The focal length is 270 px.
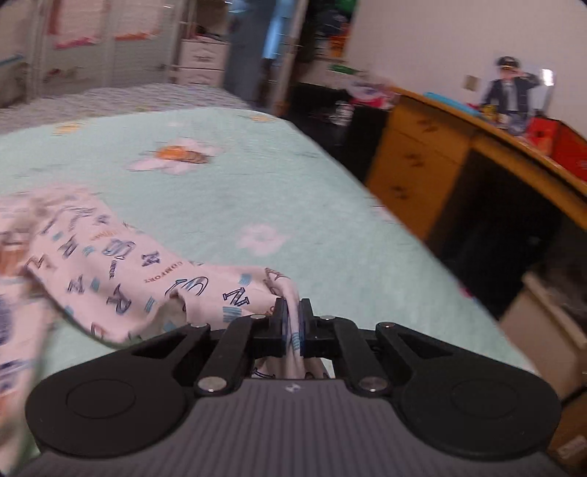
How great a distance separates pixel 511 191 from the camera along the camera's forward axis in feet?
2.510

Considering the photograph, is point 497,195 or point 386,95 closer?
point 497,195

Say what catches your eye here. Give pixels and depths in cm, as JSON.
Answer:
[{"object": "wooden desk", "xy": [459, 154], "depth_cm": 80.3}]

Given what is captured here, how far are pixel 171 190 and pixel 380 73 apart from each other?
6.262 ft

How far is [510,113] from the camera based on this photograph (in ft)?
2.943

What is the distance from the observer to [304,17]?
1.922 meters

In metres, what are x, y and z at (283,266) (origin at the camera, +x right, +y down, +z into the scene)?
(-0.010, 0.025, 0.251)

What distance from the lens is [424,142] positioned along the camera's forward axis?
3.053ft

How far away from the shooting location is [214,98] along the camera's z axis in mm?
970

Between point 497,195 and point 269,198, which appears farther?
point 497,195

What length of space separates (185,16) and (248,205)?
2.309 metres

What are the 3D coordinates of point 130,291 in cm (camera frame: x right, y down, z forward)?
(-10.1, 3.2, 14.4)

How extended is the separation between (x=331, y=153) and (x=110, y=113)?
94.7 centimetres

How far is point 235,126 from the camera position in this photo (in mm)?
616

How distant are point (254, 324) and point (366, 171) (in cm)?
123.8

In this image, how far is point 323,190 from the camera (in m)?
0.397

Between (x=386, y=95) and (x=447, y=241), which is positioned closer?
(x=447, y=241)

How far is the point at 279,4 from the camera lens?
3.268 m
